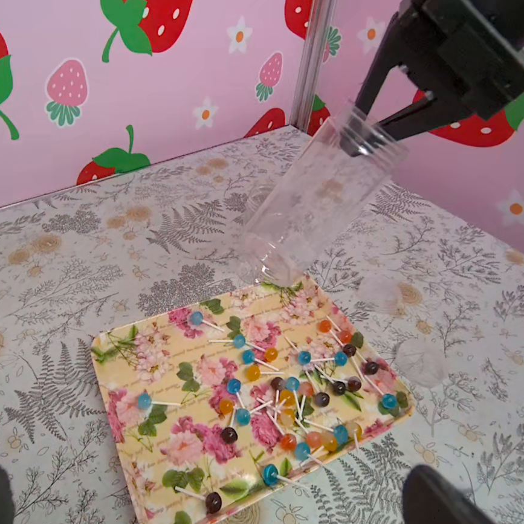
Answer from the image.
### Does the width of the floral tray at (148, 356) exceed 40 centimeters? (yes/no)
No

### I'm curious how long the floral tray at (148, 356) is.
Approx. 29 centimeters

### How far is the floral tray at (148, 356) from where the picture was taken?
Approx. 44 centimeters

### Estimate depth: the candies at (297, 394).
Approx. 41 centimeters

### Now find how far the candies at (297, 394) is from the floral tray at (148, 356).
Approx. 16 centimeters

